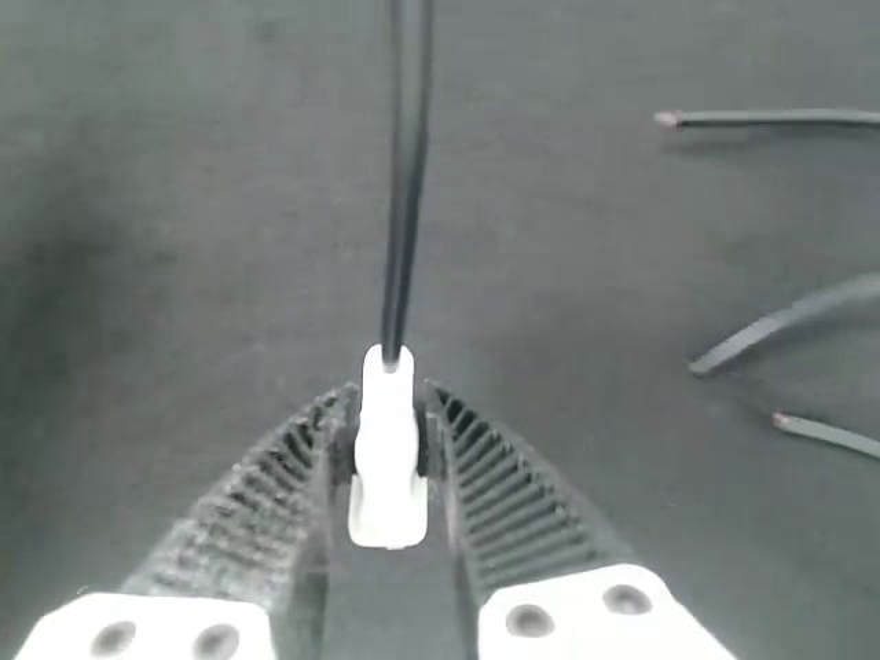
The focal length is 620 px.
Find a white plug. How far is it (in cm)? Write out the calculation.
Position in the image: (389, 494)
Endpoints: (355, 446), (418, 449)
Size in pixels = √((418 − 355)² + (449 − 446)²) = 63 px
Actual size ≈ 1.2 cm
Distance = focal length × actual size ÷ size in pixels = 620 × 1.2 ÷ 63 = 11.8 cm
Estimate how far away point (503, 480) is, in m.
0.101
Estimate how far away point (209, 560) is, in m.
0.084
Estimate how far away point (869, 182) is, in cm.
19.5
